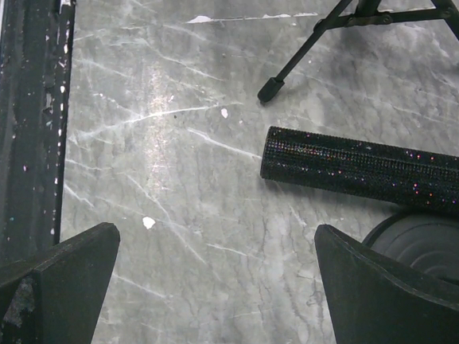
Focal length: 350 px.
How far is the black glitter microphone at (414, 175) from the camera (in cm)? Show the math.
True size ~ 3.7 cm
Edge pixels: (408, 205), (419, 151)
Apparent size = sqrt((419 - 408)**2 + (205 - 151)**2) = 55 px
Depth = focal length * true size / apparent size = 350 * 3.7 / 55 = 23.5 cm
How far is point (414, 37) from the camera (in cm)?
27.9
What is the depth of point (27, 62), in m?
0.301
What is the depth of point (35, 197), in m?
0.281
